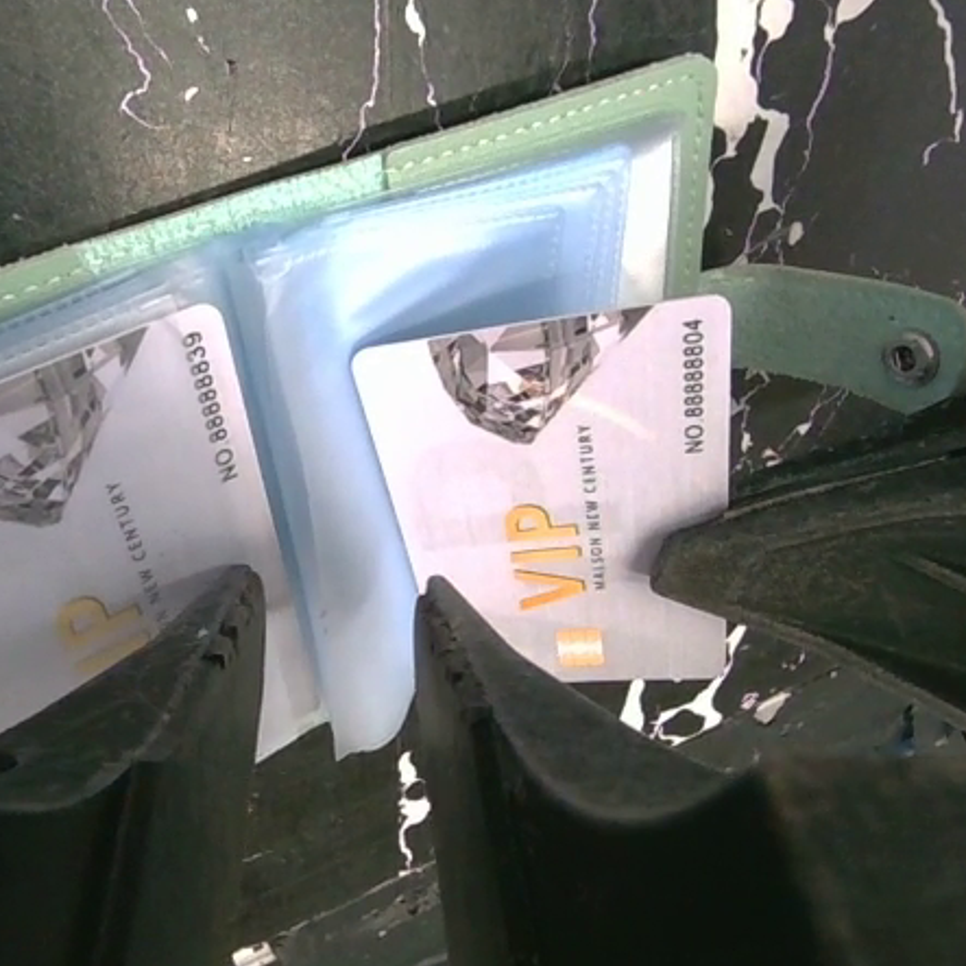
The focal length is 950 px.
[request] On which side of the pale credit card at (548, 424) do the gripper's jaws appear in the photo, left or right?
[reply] Left.
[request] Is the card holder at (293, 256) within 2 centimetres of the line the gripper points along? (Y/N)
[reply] N.
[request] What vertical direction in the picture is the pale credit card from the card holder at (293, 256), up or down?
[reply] Down.
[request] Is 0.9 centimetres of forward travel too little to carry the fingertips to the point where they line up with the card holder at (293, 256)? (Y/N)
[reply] Y.
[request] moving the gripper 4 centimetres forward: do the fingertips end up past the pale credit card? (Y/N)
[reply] Y.
